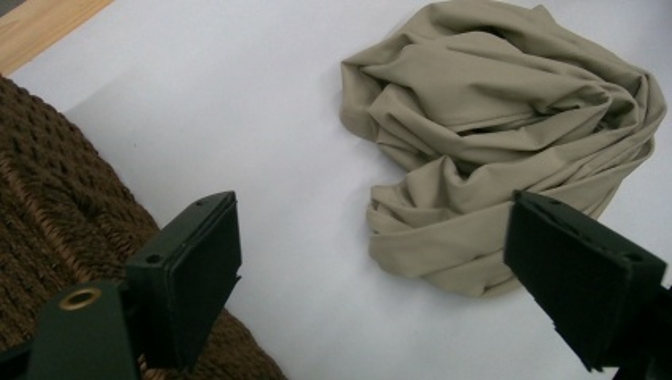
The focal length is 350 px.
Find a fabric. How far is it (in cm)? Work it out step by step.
Position in the image: (498, 105)
Edges: (371, 226), (583, 38)
Size in pixels = √((583 - 371)² + (226 - 38)²) = 283 px
Real size ≈ 18.0 cm
Depth = focal length · real size / size in pixels = 350 · 18.0 / 283 = 22.3 cm
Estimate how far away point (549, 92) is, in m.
0.201
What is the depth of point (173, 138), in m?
0.277
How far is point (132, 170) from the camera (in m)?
0.268
